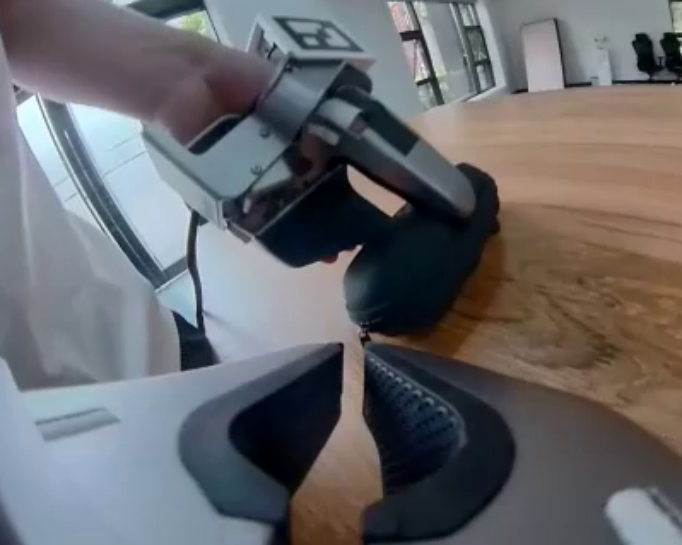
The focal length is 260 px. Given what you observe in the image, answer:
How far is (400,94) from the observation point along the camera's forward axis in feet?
8.97

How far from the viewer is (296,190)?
161mm

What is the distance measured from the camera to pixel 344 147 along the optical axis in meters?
0.13

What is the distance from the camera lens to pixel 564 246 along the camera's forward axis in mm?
154

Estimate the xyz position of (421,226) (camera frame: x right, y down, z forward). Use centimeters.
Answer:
(4.4, -2.4, 13.5)

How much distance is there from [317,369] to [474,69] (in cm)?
545.9

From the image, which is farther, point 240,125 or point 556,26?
point 556,26

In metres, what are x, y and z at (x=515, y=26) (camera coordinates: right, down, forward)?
(3.338, -4.470, 2.903)

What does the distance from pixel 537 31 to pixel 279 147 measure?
608.4 cm

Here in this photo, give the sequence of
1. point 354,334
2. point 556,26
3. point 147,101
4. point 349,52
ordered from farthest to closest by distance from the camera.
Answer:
point 556,26, point 354,334, point 349,52, point 147,101

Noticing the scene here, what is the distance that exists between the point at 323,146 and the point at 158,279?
10.349 ft

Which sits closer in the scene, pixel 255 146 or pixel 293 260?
pixel 255 146

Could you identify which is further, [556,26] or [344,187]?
[556,26]

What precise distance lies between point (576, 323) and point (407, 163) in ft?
0.43

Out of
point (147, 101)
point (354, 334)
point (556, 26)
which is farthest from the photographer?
point (556, 26)

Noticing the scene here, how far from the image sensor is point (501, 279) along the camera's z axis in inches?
6.42

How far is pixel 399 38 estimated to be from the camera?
2.44 metres

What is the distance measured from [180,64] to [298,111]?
73mm

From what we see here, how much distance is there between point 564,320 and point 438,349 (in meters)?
0.07

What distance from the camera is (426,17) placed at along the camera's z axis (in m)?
2.69

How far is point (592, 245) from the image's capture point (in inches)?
5.57

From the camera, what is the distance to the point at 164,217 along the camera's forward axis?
2.37 meters

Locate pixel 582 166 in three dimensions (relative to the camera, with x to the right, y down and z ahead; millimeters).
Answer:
(270, -105, 207)
